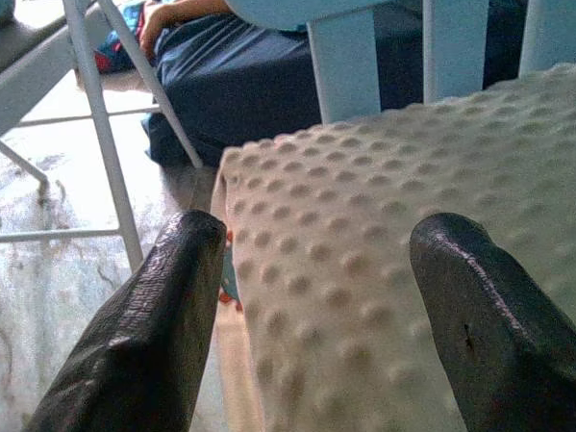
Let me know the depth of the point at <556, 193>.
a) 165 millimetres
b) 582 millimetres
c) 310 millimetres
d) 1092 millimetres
a) 165 millimetres
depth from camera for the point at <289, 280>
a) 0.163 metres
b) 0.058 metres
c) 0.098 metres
a) 0.163 metres
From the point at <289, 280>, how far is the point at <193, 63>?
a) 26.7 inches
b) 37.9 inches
a) 26.7 inches
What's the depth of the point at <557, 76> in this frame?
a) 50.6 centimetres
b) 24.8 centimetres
b) 24.8 centimetres
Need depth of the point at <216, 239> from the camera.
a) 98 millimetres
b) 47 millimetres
a) 98 millimetres
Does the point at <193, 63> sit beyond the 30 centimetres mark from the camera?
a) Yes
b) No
a) Yes
